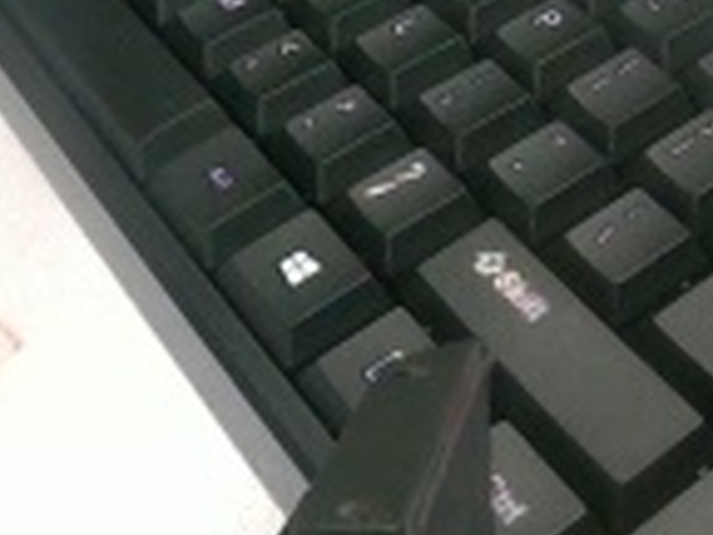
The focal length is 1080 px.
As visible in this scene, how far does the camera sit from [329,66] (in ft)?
0.608

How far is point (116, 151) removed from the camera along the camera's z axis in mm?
190

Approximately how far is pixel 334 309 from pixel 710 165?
0.058m

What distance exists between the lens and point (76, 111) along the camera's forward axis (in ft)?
0.654

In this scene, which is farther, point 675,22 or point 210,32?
point 210,32

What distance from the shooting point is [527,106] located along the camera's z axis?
0.557ft

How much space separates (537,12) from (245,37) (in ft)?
0.164

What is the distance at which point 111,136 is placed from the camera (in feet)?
0.626

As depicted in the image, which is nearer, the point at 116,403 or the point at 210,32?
the point at 116,403

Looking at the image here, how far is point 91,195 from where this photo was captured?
0.664 ft

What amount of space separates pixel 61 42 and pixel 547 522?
0.129 m

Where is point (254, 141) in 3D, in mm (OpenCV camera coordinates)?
(-15, -20, 185)

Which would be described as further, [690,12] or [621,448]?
[690,12]

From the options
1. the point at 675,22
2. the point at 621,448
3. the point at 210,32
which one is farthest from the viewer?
the point at 210,32

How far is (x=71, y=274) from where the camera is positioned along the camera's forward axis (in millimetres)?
195

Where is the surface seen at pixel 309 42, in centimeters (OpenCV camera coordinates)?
(-0.6, -3.7, 19.0)

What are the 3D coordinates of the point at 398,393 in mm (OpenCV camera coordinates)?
(4, 11, 92)

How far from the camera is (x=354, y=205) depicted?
6.48 inches

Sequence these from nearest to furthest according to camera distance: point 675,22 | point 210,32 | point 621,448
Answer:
1. point 621,448
2. point 675,22
3. point 210,32

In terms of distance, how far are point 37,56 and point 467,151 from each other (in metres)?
0.086

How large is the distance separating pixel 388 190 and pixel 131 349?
0.050m

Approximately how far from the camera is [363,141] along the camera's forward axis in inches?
6.76

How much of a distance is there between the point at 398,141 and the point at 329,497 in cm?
10.2
